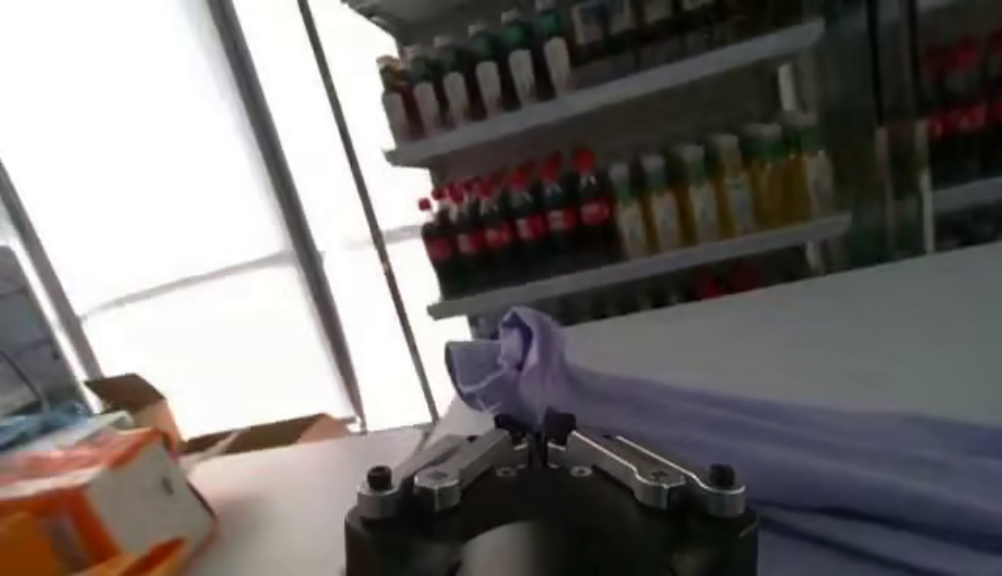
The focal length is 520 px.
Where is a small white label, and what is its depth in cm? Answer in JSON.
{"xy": [489, 77], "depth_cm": 108.0}
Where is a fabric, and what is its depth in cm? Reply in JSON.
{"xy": [919, 506], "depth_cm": 22.4}
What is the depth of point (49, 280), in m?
2.28
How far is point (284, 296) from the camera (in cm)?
209.6
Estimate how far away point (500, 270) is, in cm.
117.3
